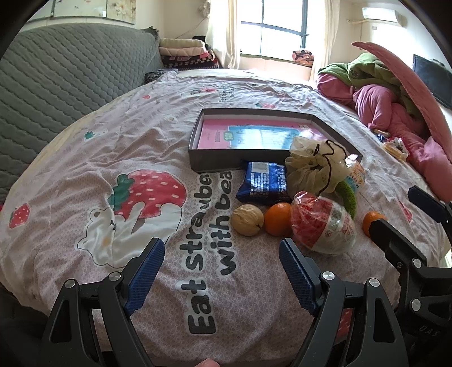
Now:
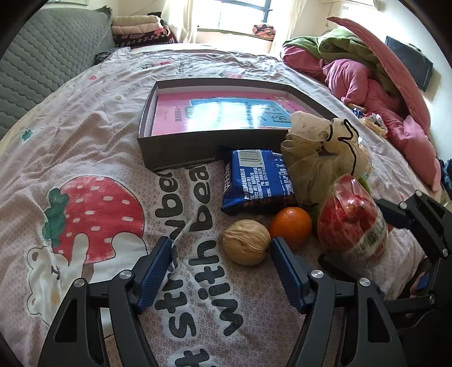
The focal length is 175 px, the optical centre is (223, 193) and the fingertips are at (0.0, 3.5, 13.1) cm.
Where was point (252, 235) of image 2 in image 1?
[247, 213]
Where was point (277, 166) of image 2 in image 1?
[278, 173]
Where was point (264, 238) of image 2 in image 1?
[256, 216]
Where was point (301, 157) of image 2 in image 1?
[296, 168]
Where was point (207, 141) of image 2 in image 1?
[234, 155]
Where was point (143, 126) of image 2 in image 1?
[192, 143]
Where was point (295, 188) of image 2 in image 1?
[289, 189]
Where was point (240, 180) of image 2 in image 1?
[250, 179]
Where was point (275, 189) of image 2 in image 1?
[272, 187]
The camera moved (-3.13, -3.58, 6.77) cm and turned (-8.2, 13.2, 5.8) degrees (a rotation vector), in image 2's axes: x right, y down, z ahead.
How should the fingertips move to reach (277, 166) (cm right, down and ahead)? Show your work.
Same point in image 1: (278, 173)
Lens distortion: small
Corrected for the turn = (278, 173) rotated by (8.2, -13.2, -5.8) degrees = (233, 145)
Shift in x = 233 − 277 = -44 px
Pixels from centre = 233 − 223 = 10 px
Depth = (focal length × move right − pixels from centre × move ahead) / shift = (175 × (-3.13) − 10 × 6.77) / (-44) = (-547.75 − 67.7) / (-44) = -615.45 / (-44) = 14.0 cm
Right of the camera ≈ 4.5 cm
Down from the camera ≈ -2.3 cm
Offset = (right, down, depth) − fingertips = (4.5, -2.3, 14.0) − (0.0, 3.5, 13.1) = (4.5, -5.8, 0.9) cm
Between the fingers? no
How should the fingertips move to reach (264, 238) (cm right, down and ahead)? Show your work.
Same point in image 1: (256, 216)
Lens distortion: small
Corrected for the turn = (256, 216) rotated by (8.2, -13.2, -5.8) degrees = (216, 189)
Shift in y = 189 − 238 = -49 px
Pixels from centre = 189 − 193 = -4 px
Depth = (focal length × move down − pixels from centre × move ahead) / shift = (175 × (-3.58) − (-4) × 6.77) / (-49) = (-626.5 − (-27.08)) / (-49) = -599.42 / (-49) = 12.2 cm
Right of the camera ≈ 3.0 cm
Down from the camera ≈ 3.2 cm
Offset = (right, down, depth) − fingertips = (3.0, 3.2, 12.2) − (0.0, 3.5, 13.1) = (3.0, -0.3, -0.9) cm
Between the fingers? maybe
